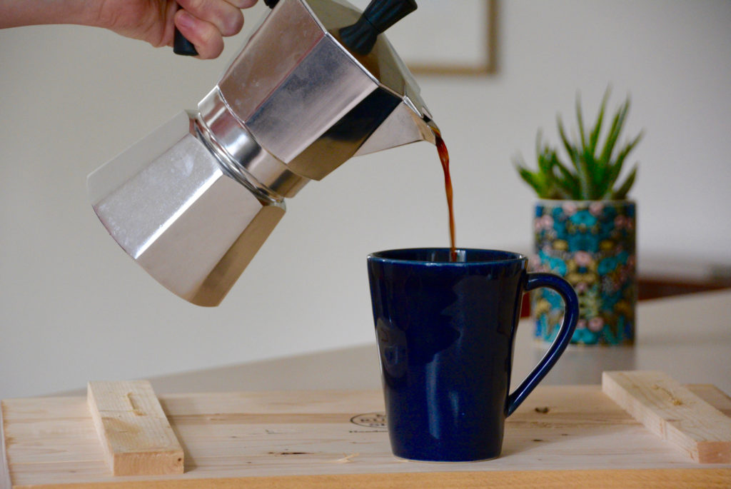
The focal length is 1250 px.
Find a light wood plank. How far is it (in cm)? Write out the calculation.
Pixel: (133, 429)
Endpoints: (98, 381), (165, 472)
Span in pixels = sqrt((165 - 98)^2 + (472 - 381)^2) = 113 px
Real span: about 6.1 cm
Depth = focal length * real span / span in pixels = 1250 * 6.1 / 113 = 67.5 cm
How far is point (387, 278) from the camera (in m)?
0.65
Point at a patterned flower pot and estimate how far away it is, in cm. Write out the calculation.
Pixel: (587, 268)
Endpoints: (580, 200), (596, 343)
Span in pixels = sqrt((596 - 580)^2 + (343 - 200)^2) = 144 px
Real span: about 11.6 cm
Depth = focal length * real span / span in pixels = 1250 * 11.6 / 144 = 100.7 cm
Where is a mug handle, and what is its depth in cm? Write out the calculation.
Pixel: (559, 338)
Endpoints: (511, 414), (564, 279)
Span in pixels = sqrt((564 - 511)^2 + (414 - 279)^2) = 145 px
Real span: about 7.9 cm
Depth = focal length * real span / span in pixels = 1250 * 7.9 / 145 = 68.1 cm
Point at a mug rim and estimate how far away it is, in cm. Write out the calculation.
Pixel: (445, 249)
Endpoints: (367, 255), (527, 256)
Span in pixels = sqrt((527 - 367)^2 + (256 - 255)^2) = 160 px
Real span: about 8.5 cm
Depth = focal length * real span / span in pixels = 1250 * 8.5 / 160 = 66.4 cm
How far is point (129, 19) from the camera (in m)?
0.82
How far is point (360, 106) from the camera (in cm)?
65.6
